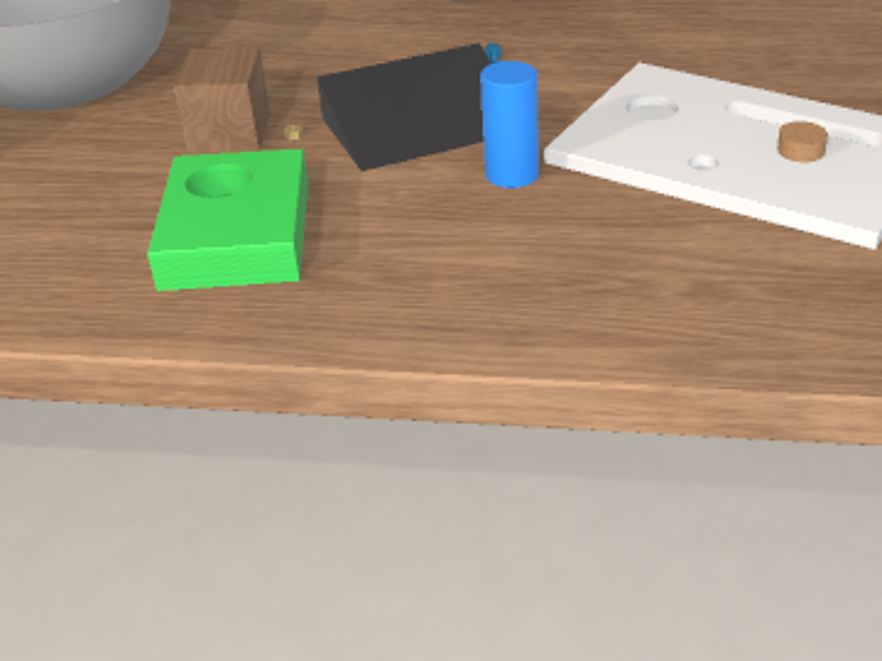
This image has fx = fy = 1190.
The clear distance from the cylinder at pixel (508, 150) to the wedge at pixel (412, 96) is 2.8 cm.
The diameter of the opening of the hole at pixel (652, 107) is 3.2 cm.
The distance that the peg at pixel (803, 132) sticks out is 1.2 cm.
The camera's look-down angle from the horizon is 38°.
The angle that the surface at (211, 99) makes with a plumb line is 0°.
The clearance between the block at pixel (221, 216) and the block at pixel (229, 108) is 4.2 cm.
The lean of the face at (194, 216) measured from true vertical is 90°.
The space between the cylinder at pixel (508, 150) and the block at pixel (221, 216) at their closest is 10.2 cm.
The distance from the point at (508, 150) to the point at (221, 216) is 16.1 cm.
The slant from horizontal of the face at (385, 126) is 21°.
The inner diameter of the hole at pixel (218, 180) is 3.6 cm.
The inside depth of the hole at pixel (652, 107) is 0.6 cm.
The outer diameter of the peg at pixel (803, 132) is 2.8 cm.
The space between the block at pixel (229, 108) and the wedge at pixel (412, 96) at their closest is 3.4 cm.
